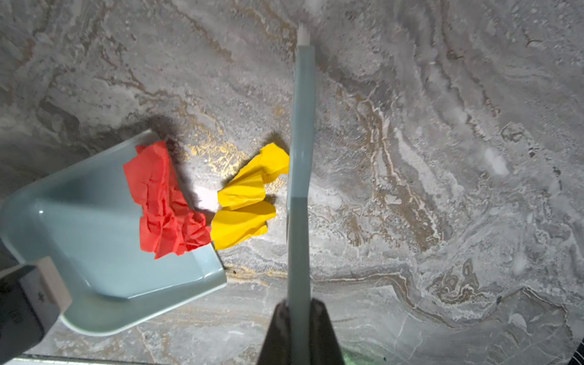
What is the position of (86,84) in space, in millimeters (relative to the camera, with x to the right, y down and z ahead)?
(-137, -62, 185)

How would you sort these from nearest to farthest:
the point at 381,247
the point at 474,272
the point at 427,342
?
the point at 381,247
the point at 474,272
the point at 427,342

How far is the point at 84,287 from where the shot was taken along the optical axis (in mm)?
237

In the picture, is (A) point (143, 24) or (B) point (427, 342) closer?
(A) point (143, 24)

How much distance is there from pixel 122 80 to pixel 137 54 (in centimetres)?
2.0

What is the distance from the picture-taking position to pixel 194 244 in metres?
0.222

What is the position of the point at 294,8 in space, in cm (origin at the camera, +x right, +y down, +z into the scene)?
(0.2, -11.1, 18.1)

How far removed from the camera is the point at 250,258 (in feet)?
0.803

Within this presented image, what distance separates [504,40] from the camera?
201mm

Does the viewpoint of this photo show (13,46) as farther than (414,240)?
No

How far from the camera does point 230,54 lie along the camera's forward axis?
0.615 feet

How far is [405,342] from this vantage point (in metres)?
0.298

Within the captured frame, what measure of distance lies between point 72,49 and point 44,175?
88mm

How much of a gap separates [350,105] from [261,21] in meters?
0.084

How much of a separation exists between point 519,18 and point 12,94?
0.360 m

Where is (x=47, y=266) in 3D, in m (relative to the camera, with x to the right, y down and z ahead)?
(-0.129, 0.041, 0.154)

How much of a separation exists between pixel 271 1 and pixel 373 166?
0.137m

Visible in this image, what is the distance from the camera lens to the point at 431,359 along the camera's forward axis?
1.017ft

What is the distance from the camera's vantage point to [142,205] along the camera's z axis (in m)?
0.201

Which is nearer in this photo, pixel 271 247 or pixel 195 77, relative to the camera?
pixel 195 77

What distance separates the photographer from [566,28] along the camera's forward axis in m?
0.202

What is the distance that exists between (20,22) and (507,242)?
1.361ft

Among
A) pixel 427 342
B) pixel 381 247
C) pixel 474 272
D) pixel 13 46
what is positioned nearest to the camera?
pixel 13 46
